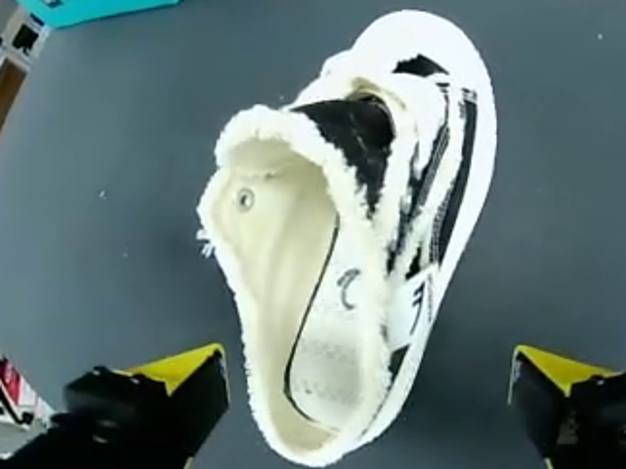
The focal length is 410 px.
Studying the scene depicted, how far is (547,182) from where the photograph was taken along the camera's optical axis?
0.207 meters

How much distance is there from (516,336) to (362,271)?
0.394 ft

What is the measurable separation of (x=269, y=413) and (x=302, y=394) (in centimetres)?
2.0

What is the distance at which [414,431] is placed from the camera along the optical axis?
208 millimetres

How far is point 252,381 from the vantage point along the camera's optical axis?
198 mm

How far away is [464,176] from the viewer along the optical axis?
0.621 ft

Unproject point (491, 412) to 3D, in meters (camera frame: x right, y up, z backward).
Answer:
(0.095, -0.101, -0.194)

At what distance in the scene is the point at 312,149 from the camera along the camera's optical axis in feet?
0.395

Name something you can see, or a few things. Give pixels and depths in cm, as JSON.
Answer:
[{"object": "white canvas sneaker", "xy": [350, 234], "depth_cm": 12.9}]

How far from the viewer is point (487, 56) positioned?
237mm

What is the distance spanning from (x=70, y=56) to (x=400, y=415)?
58.3cm

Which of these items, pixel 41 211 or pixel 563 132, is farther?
pixel 41 211

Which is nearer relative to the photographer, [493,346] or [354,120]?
[354,120]

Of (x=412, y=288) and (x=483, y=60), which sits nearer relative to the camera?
(x=412, y=288)

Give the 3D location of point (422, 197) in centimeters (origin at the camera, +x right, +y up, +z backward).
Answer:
(4.7, 1.6, -17.0)

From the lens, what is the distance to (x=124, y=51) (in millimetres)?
400

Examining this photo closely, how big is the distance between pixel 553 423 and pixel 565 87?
0.743 ft

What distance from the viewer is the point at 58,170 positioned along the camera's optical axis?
1.297ft
